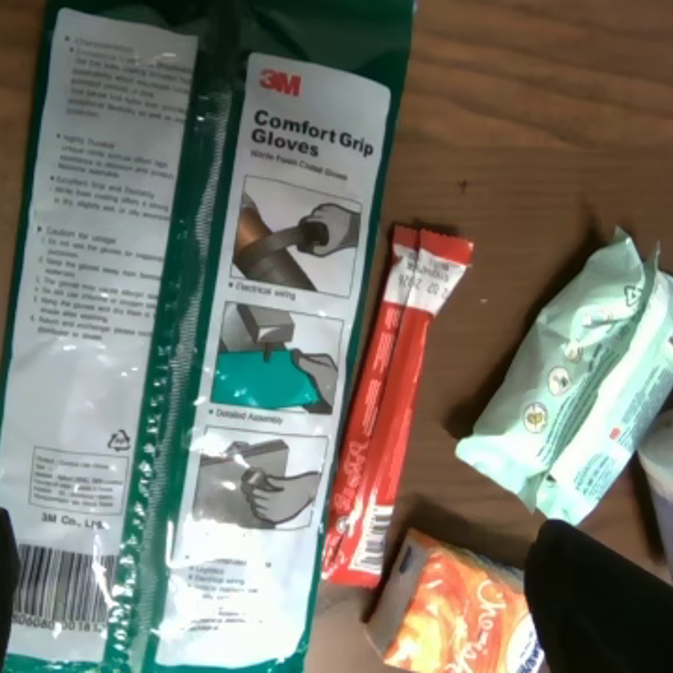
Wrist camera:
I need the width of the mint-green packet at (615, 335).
7.0 centimeters
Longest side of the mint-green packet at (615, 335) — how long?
11.4 centimeters
